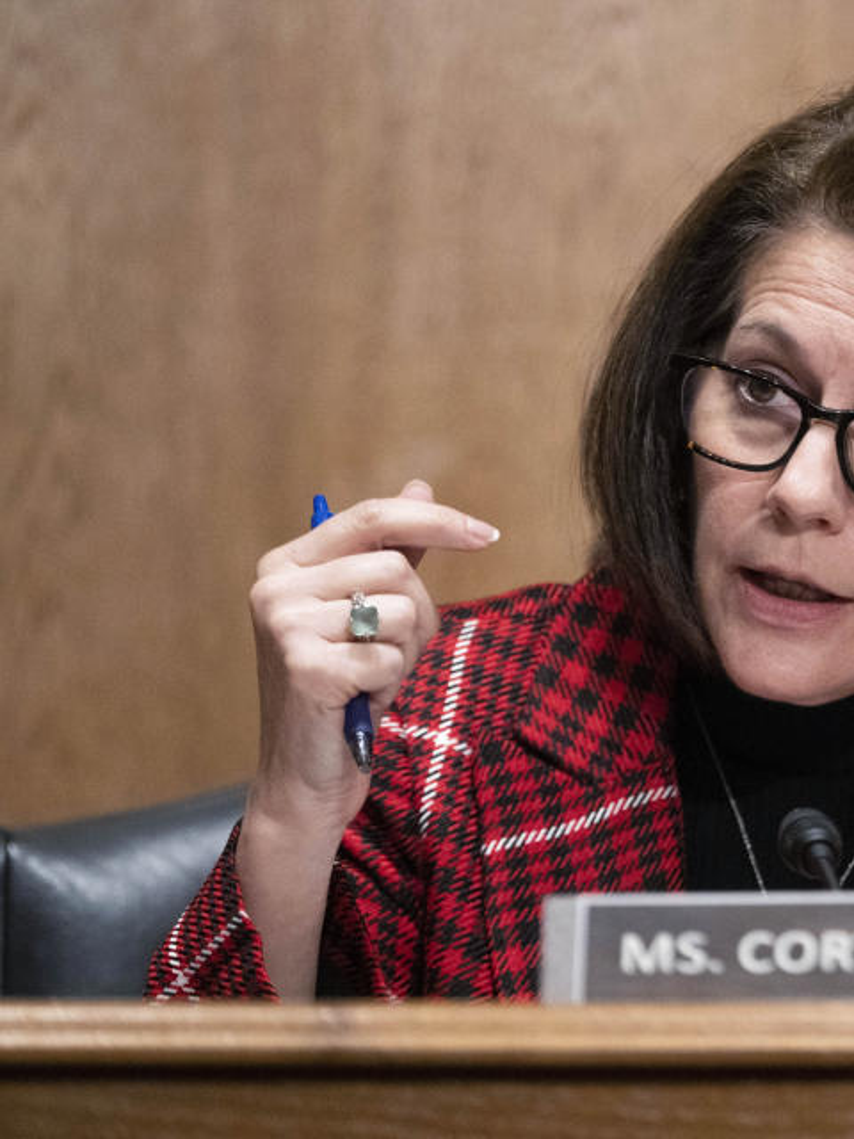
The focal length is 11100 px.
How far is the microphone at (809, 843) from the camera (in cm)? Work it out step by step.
Edges: (811, 808), (811, 885)
Real size across the view ~ 2.8 cm
Size in the image = 885 - 808 = 77 px
Depth = focal length * real size / size in the image = 11100 * 2.8 / 77 = 403.6 cm
